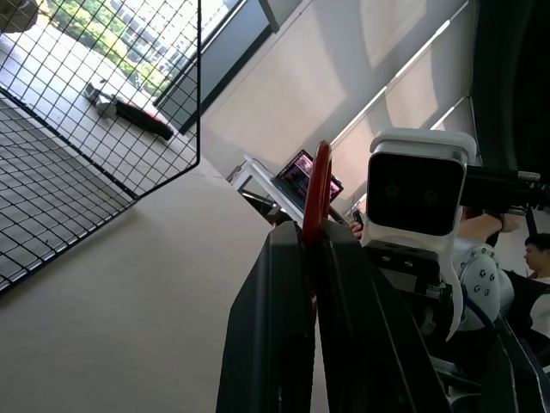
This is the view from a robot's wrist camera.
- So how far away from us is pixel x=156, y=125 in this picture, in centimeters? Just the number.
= 57.9
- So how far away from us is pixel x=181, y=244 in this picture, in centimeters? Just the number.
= 34.1
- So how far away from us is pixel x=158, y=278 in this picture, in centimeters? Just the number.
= 26.8
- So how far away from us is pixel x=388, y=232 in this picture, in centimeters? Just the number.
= 17.6
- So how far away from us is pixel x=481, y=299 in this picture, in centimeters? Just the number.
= 23.7
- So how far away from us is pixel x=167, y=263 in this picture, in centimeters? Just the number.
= 29.5
